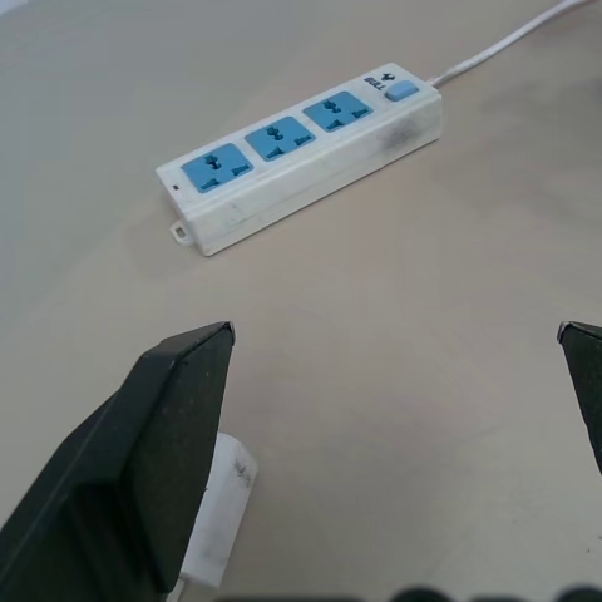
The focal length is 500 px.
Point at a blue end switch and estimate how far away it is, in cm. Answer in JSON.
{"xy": [225, 163], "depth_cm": 26.9}
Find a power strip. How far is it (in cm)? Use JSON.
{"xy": [241, 182], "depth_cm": 26.0}
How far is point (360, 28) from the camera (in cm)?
38.4
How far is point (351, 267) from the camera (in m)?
0.25
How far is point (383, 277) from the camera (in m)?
0.24
